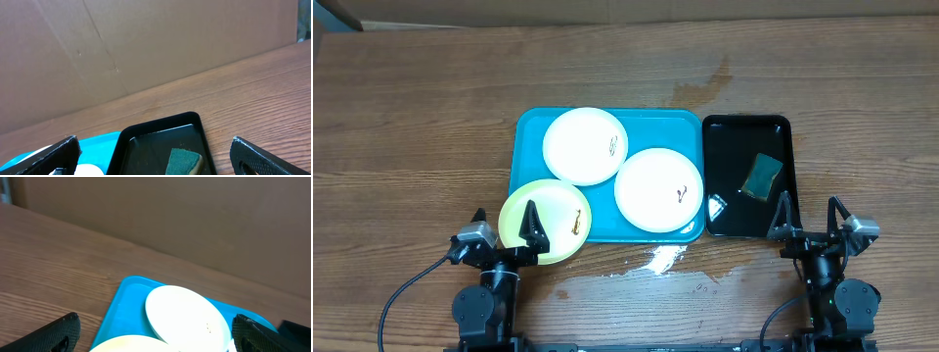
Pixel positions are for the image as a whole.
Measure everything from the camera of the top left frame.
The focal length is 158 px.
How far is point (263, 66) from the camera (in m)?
0.505
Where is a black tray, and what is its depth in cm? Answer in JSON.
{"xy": [160, 129], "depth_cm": 37.6}
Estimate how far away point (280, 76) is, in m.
0.428
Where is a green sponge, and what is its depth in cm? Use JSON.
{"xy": [183, 160], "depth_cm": 26.4}
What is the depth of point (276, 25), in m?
0.544
